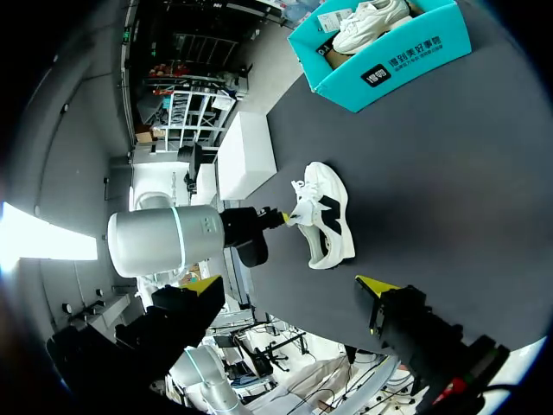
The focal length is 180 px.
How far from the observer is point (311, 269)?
600 mm

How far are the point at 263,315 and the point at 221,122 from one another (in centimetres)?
393.4

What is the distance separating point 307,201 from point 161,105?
12.254 feet

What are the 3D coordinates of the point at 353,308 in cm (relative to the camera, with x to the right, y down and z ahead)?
(18.8, 27.8, 45.4)

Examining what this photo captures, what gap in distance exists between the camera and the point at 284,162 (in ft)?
2.231

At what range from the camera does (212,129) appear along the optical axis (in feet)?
12.284

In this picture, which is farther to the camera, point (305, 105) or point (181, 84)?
point (181, 84)

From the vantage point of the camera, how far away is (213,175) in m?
1.628

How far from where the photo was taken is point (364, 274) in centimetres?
42.8

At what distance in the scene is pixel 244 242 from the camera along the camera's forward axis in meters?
0.325

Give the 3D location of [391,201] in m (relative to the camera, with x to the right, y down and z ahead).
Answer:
(0.230, -0.027, 0.362)

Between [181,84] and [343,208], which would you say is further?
[181,84]

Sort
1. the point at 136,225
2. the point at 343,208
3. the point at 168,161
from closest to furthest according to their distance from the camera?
the point at 136,225, the point at 343,208, the point at 168,161

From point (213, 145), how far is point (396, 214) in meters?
4.867

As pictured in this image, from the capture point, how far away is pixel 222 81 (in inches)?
100.56

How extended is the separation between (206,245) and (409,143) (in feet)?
1.435

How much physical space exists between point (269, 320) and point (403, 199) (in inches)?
83.00

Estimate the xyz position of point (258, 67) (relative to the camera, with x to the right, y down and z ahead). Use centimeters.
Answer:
(-53.5, -252.3, 238.5)

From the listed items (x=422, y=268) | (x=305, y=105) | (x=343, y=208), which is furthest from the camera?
(x=305, y=105)

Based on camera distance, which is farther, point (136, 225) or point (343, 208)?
point (343, 208)

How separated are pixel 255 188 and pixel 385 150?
0.643 metres

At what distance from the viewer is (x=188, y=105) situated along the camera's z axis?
2627mm

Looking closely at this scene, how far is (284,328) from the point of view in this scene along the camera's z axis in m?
1.882
